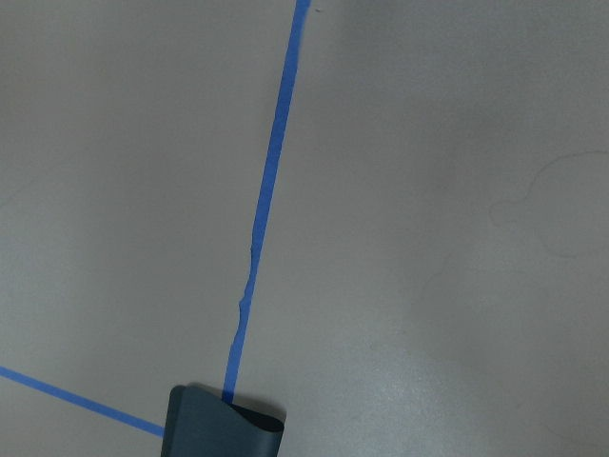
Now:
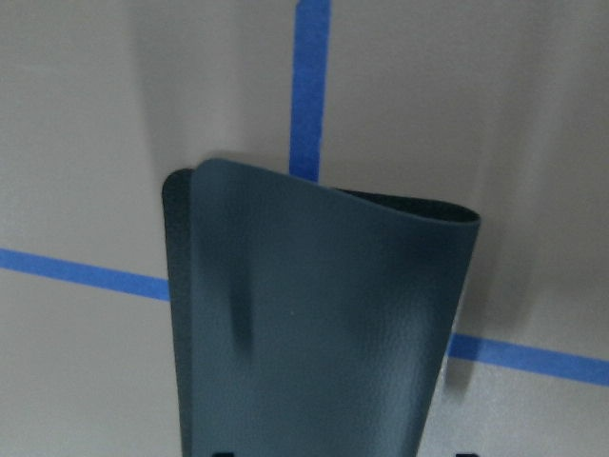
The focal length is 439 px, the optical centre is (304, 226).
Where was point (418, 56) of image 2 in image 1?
[268, 368]
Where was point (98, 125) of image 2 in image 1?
[150, 362]
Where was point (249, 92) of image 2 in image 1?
[211, 365]
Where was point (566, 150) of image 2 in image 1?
[315, 408]
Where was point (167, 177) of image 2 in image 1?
[174, 387]
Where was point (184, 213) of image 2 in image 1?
[177, 403]
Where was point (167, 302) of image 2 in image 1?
[161, 437]
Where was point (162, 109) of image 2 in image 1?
[177, 363]
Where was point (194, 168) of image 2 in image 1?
[185, 386]
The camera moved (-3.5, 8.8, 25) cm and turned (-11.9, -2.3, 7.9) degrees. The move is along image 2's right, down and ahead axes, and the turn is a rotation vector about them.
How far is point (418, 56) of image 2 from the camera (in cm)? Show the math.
Match in image 1: (268, 368)
Lens distortion: small
With the camera's turn undone = (268, 368) rotated by (11.9, 2.3, -7.9) degrees = (300, 275)
Disparity in y = 275 − 56 = 219 px
Pixels from centre = 275 − 226 = 49 px
Depth = (focal length × move down − pixels from centre × move ahead) / disparity = (439 × 8.8 − 49 × 25) / 219 = (3863.2 − 1225) / 219 = 2638.2 / 219 = 12.0 cm
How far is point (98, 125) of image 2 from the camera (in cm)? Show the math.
Match in image 1: (150, 362)
Lens distortion: small
With the camera's turn undone = (150, 362) rotated by (11.9, 2.3, -7.9) degrees = (189, 283)
Disparity in y = 283 − 125 = 158 px
Pixels from centre = 283 − 226 = 57 px
Depth = (focal length × move down − pixels from centre × move ahead) / disparity = (439 × 8.8 − 57 × 25) / 158 = (3863.2 − 1425) / 158 = 2438.2 / 158 = 15.4 cm
